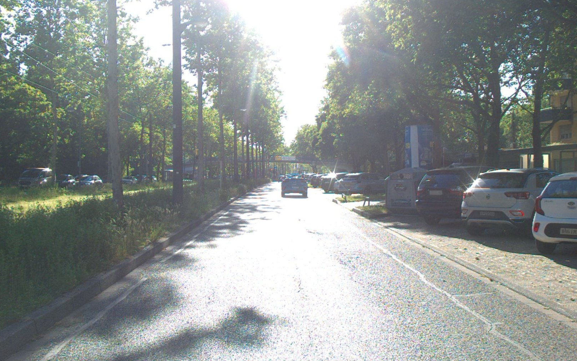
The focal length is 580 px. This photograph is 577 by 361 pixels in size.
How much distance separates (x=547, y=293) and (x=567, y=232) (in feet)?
10.00

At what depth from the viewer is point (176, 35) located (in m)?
19.1

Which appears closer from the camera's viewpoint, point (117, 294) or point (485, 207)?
point (117, 294)

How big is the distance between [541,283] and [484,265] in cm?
175

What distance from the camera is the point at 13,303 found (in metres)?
5.85

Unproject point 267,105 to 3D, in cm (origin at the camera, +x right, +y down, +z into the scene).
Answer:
(-222, -752, 6104)

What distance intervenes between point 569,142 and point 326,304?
186 feet

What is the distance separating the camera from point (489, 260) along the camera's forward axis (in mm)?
10439

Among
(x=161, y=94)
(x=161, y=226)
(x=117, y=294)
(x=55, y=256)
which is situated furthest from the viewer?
(x=161, y=94)

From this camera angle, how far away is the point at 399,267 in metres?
9.73

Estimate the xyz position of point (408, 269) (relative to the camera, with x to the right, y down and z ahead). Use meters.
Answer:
(2.00, 1.42, 9.66)

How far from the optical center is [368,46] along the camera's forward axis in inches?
1357

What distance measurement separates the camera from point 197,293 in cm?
755

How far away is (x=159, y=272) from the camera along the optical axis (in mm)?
9031

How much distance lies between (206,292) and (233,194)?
26.7 meters

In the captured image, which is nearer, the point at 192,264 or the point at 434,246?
the point at 192,264

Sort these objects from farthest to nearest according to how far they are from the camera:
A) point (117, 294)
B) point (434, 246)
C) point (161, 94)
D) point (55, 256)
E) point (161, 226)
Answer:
1. point (161, 94)
2. point (161, 226)
3. point (434, 246)
4. point (117, 294)
5. point (55, 256)

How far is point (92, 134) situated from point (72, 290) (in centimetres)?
7126

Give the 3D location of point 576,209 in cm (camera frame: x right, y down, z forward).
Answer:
(507, 49, 1018)

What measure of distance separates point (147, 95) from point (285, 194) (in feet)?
89.0

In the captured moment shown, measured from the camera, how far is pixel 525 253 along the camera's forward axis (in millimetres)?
11136

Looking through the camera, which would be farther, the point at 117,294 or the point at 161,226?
the point at 161,226

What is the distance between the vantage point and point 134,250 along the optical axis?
1008 cm
